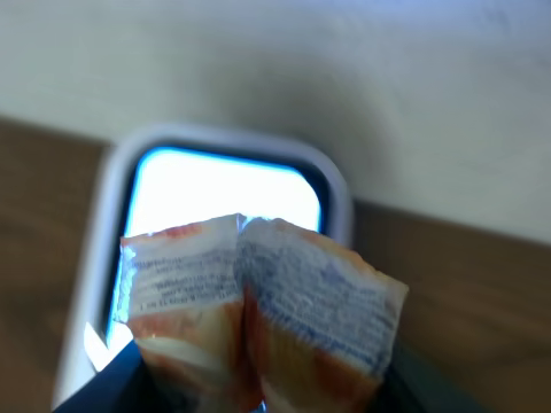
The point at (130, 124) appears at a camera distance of 19.8 cm.
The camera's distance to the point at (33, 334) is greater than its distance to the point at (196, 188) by 3.8 cm.
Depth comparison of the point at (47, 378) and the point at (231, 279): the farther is the point at (47, 378).
